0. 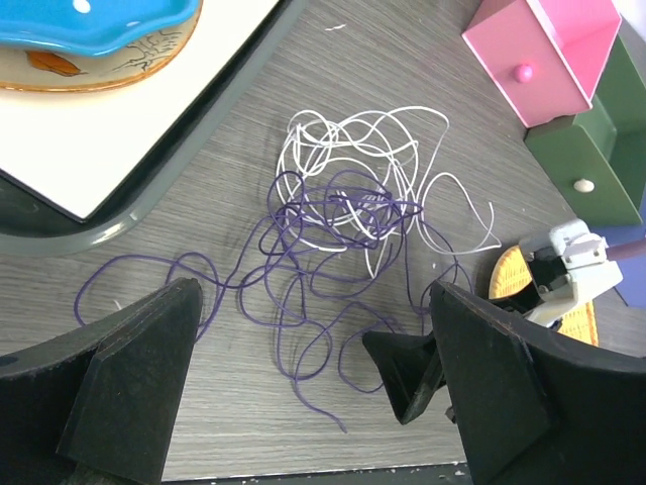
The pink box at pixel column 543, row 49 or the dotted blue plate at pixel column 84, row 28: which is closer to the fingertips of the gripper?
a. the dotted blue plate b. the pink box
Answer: a
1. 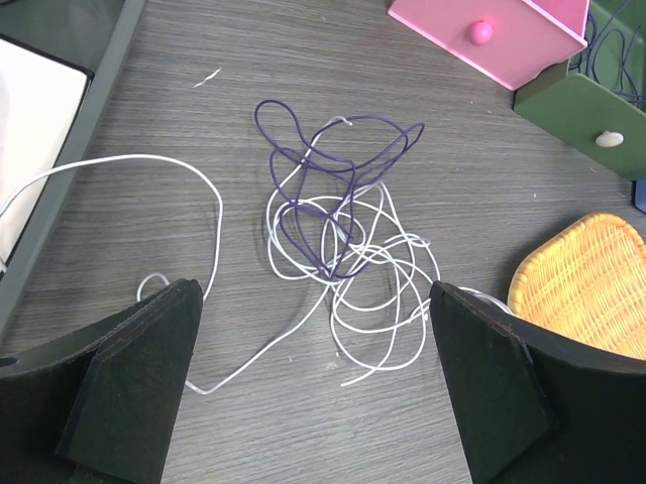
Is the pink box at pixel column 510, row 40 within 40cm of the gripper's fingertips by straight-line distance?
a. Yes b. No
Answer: a
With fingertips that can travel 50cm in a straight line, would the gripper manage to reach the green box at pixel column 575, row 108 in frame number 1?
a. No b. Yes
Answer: b
